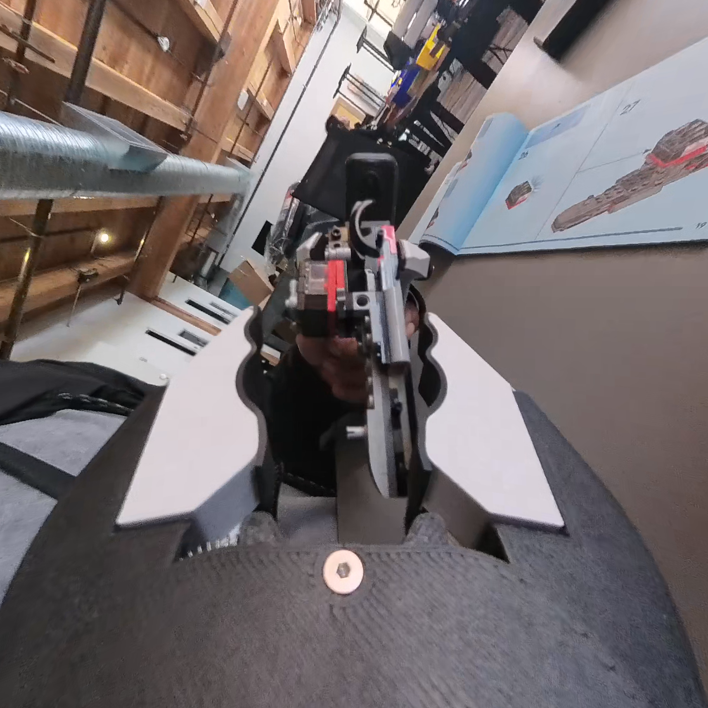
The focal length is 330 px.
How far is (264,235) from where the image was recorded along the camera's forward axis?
3.999 meters

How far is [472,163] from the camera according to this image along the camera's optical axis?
0.310m

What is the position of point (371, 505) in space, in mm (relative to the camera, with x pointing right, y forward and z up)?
(12, 253, -113)

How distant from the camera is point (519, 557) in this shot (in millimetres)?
59

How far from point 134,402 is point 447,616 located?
0.363 meters

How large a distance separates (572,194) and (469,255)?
0.092 meters

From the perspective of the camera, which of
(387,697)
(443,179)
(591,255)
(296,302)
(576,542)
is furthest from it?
(443,179)

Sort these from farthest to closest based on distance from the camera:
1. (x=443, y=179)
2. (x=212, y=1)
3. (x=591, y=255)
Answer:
(x=212, y=1) → (x=443, y=179) → (x=591, y=255)

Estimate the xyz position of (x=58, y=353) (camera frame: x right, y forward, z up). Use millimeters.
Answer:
(-3400, 3707, 11)

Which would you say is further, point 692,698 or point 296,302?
point 296,302

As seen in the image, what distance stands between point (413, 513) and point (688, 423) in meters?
0.134

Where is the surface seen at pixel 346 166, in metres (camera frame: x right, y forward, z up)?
(-0.007, 0.268, 0.155)

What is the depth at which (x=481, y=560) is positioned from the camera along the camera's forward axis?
5.4 cm

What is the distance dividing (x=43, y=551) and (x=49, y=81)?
417.5cm

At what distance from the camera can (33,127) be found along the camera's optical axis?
1886 mm

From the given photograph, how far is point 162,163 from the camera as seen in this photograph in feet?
10.997

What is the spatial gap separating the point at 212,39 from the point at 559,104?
5.838 m

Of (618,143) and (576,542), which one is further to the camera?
(618,143)

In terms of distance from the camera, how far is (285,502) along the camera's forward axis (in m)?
0.306

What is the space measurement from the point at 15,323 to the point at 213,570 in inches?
171.07

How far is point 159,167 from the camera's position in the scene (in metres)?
3.286

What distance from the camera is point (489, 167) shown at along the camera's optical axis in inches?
12.00

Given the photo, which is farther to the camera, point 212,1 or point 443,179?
point 212,1
